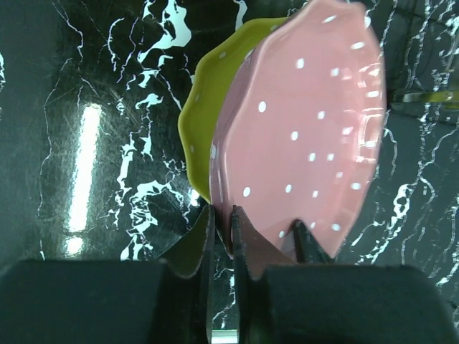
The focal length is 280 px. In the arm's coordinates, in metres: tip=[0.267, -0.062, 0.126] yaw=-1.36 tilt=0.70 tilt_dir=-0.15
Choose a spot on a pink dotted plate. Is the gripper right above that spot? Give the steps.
Pink dotted plate: pixel (295, 150)
Going straight down, the gripper lands at: (226, 210)
Gap right in the picture ≈ 0.047 m
Gap up in the picture ≈ 0.029 m
Picture right, in the arm's axes = (cos(yaw), sin(yaw)) = (cos(-1.36), sin(-1.36)) = (0.209, -0.978)
Picture up, in the arm's axes = (-sin(yaw), cos(yaw)) = (0.978, 0.209)
Move = gap right × picture right + gap up × picture up = 0.047 × (0.209, -0.978) + 0.029 × (0.978, 0.209) = (0.038, -0.040) m
New position = tip + move = (0.267, -0.062) + (0.038, -0.040) = (0.305, -0.102) m
Distance to move = √(0.038² + (-0.040)²) = 0.055 m
Lined up (within 0.02 m)? 0.055 ≥ 0.02, so no
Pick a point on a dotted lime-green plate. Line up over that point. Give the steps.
Dotted lime-green plate: pixel (217, 68)
Going straight down, the gripper lands at: (226, 210)
Gap right in the picture ≈ 0.021 m, ignoring height (the point only appears left of the landing spot because of the viewpoint)
Gap up in the picture ≈ 0.087 m
Picture right, in the arm's axes = (cos(yaw), sin(yaw)) = (cos(-1.36), sin(-1.36)) = (0.209, -0.978)
Picture up, in the arm's axes = (-sin(yaw), cos(yaw)) = (0.978, 0.209)
Move = gap right × picture right + gap up × picture up = 0.021 × (0.209, -0.978) + 0.087 × (0.978, 0.209) = (0.089, -0.002) m
New position = tip + move = (0.267, -0.062) + (0.089, -0.002) = (0.356, -0.064) m
Distance to move = √(0.089² + (-0.002)²) = 0.089 m
Lined up before moving (within 0.02 m)? 0.089 ≥ 0.02, so no
